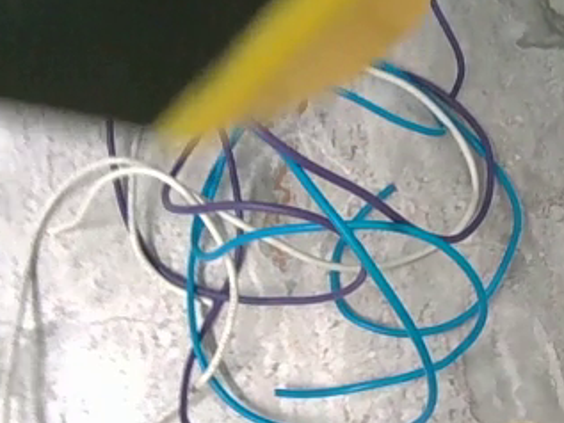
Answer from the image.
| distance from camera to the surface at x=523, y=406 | 16 cm |
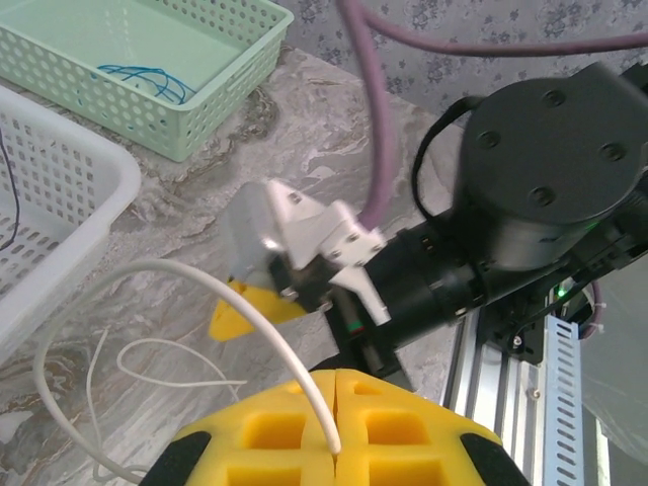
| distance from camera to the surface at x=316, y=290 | 16 cm |
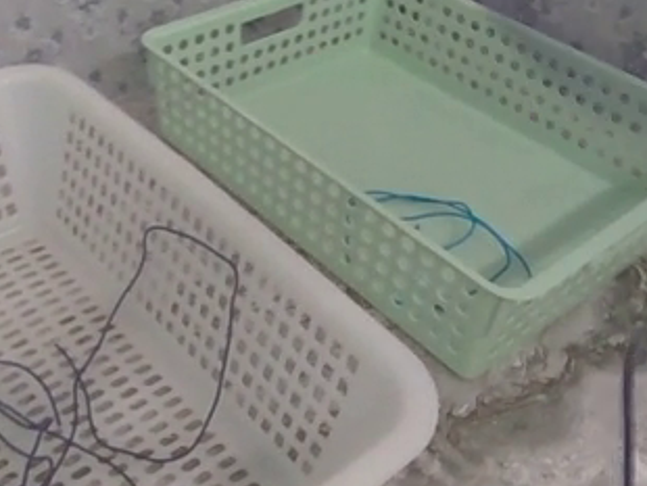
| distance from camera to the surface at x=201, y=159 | 60 cm |
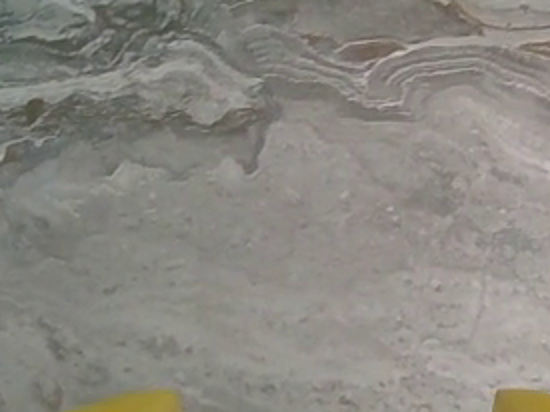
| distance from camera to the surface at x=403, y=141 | 18 cm |
